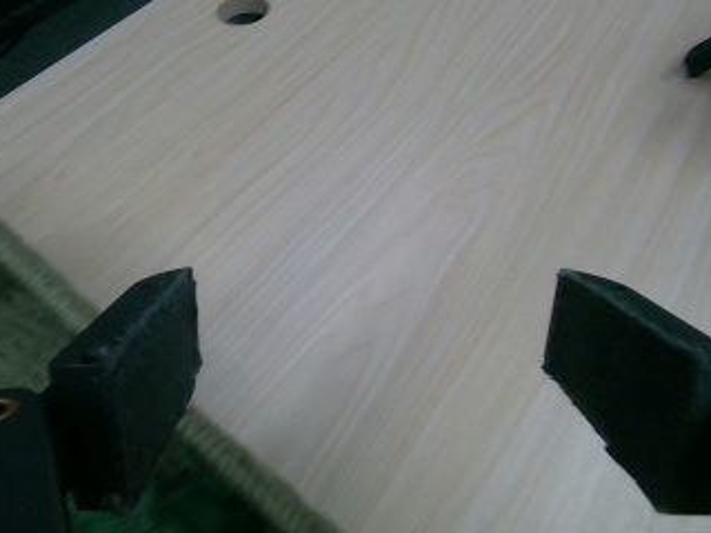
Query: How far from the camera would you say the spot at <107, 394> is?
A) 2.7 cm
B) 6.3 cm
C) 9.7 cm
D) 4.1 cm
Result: B
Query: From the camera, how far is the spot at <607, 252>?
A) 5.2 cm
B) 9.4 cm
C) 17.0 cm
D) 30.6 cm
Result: D
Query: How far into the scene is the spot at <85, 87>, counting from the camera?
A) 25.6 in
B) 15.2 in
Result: B
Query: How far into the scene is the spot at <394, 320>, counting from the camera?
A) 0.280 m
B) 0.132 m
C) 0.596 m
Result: A
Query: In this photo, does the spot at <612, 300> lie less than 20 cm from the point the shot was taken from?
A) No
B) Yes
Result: B
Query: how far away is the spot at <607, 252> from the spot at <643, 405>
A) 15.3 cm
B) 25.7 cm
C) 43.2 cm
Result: B
